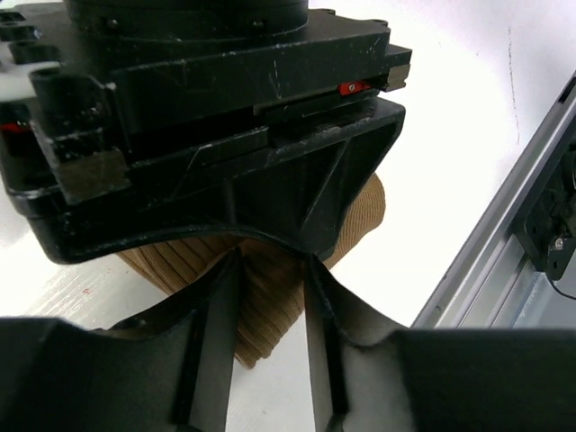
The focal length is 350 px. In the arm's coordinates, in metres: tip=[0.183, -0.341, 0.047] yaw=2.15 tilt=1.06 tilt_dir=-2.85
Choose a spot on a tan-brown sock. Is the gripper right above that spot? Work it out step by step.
Tan-brown sock: pixel (273, 301)
Spot straight below the gripper: (242, 259)
Error right in the picture ≈ 0.002 m
Error up in the picture ≈ -0.018 m
Picture right, in the arm's axes = (cos(yaw), sin(yaw)) = (cos(2.15), sin(2.15)) = (-0.547, 0.837)
Picture up, in the arm's axes = (-sin(yaw), cos(yaw)) = (-0.837, -0.547)
Move = error right × picture right + error up × picture up = 0.002 × (-0.547, 0.837) + (-0.018) × (-0.837, -0.547) = (0.014, 0.012) m
Goal = tip + move = (0.183, -0.341) + (0.014, 0.012) = (0.197, -0.329) m
Length of the move = √(0.014² + 0.012²) = 0.018 m
Lined up (within 0.02 m)? 0.018 < 0.02, so yes
